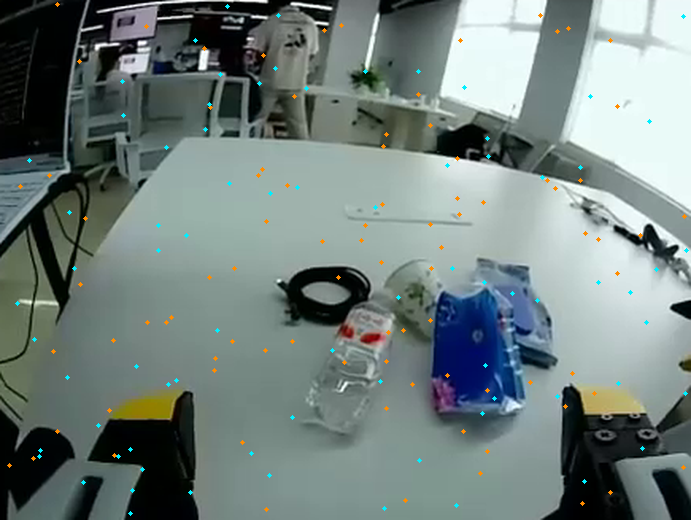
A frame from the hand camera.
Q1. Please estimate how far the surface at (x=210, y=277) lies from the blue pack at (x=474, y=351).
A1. Roughly 0.337 m.

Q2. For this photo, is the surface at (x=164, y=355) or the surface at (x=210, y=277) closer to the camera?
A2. The surface at (x=164, y=355).

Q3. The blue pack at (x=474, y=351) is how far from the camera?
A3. Roughly 0.320 m.

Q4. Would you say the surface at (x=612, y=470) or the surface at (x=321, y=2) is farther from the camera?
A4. The surface at (x=321, y=2).

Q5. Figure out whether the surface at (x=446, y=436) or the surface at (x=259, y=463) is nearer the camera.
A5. The surface at (x=259, y=463).

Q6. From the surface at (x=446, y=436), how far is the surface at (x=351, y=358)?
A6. Roughly 0.118 m.

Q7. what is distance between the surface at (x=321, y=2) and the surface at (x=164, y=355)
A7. Roughly 6.634 m.

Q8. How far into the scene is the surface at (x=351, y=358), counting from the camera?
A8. Roughly 0.284 m.

